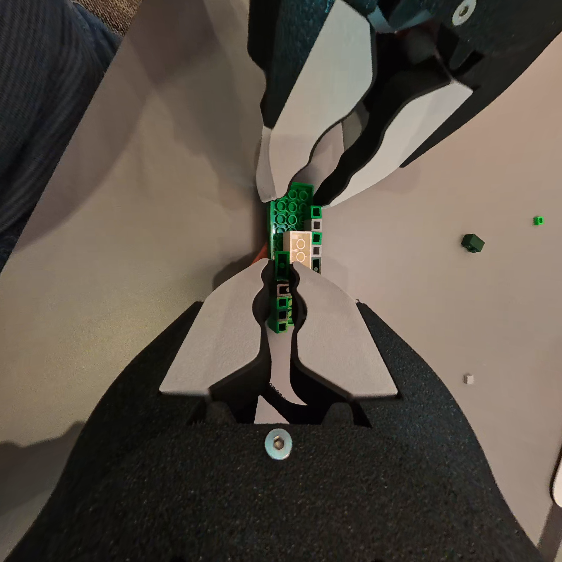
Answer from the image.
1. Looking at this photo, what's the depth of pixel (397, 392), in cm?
6.4
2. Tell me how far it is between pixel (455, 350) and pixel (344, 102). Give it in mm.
236
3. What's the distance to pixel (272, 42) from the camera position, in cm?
7.1
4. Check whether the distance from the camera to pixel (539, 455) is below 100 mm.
nope
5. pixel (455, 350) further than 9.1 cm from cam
yep
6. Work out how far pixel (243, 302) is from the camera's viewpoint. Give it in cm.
9.4
